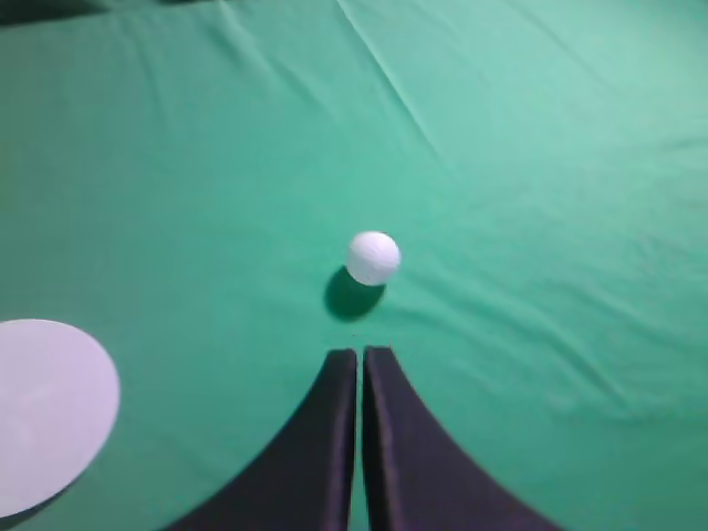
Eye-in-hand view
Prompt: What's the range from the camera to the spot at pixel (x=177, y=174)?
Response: 46 centimeters

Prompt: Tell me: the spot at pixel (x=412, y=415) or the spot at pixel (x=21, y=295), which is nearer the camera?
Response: the spot at pixel (x=412, y=415)

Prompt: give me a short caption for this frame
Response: Gripper above a white ball and plate on green cloth

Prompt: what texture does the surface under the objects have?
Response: Smooth fabric with creases and wrinkles

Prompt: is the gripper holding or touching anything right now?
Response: No, the gripper isn't holding or touching any object.

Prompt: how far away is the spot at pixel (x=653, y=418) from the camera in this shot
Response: 38 centimeters

